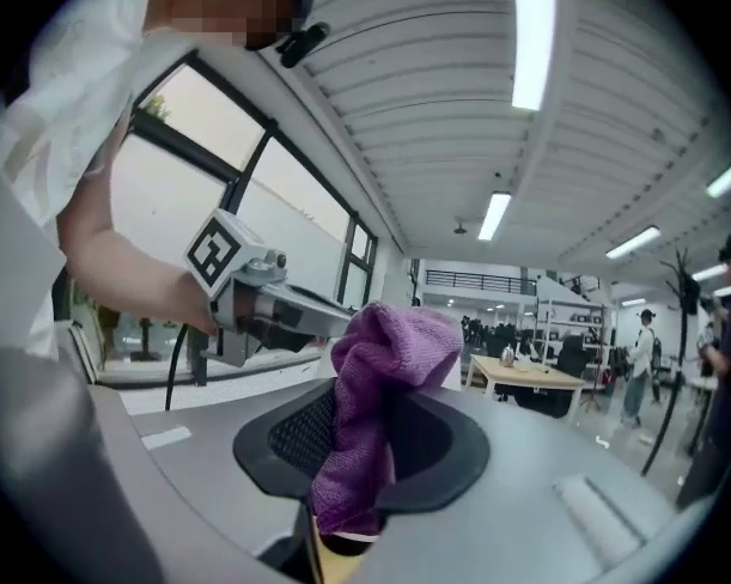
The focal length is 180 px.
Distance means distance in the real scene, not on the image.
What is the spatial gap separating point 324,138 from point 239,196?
102.4 centimetres

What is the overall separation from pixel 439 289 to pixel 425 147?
522.4 centimetres

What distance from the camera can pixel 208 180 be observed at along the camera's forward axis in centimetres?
85.9

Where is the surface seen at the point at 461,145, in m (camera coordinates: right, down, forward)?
(0.982, -1.497, 1.424)

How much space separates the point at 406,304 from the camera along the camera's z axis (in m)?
3.113

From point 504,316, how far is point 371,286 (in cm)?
532.5

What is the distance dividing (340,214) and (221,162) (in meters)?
1.681

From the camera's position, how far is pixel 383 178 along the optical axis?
2204 millimetres

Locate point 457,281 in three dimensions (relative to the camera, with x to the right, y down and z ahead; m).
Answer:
(3.260, -0.358, 6.025)

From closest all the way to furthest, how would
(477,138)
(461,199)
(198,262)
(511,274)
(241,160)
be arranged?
(198,262), (241,160), (477,138), (461,199), (511,274)

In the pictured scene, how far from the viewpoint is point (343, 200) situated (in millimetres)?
2362

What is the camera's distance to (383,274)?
326.0 centimetres

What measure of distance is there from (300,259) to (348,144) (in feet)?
4.341

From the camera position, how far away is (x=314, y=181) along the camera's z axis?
1.846m

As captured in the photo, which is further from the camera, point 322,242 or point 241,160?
point 322,242

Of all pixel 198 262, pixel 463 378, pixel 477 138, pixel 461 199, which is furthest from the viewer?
pixel 463 378

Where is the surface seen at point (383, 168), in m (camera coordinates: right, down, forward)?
(0.227, -1.550, 2.006)

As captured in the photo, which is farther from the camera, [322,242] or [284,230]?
[322,242]

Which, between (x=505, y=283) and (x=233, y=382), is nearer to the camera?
(x=233, y=382)

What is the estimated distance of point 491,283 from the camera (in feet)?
18.142

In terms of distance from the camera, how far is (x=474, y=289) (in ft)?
18.684

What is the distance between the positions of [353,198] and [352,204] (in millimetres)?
149

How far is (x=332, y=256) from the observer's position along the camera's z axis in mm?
2315
